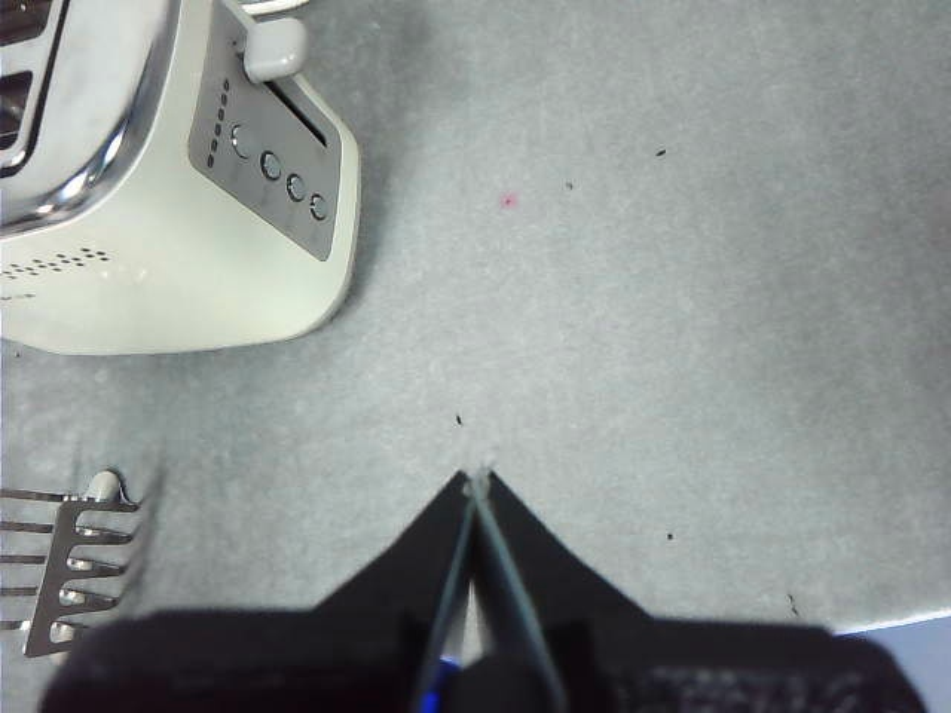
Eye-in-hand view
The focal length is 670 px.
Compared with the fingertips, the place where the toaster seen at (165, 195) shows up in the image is higher.
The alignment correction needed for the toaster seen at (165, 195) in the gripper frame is 5.0 in left and 1.4 in up.
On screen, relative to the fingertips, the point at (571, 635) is lower.
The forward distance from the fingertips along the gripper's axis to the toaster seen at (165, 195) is 6.2 in.
